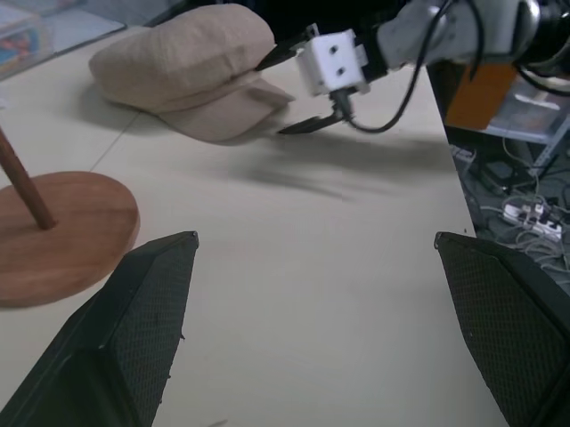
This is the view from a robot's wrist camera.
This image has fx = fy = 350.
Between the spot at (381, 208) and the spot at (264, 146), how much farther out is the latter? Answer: ~62 mm
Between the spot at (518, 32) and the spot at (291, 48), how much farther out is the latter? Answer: ~71 mm
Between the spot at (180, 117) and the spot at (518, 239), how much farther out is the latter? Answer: ~690 mm
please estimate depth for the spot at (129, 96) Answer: ~426 mm
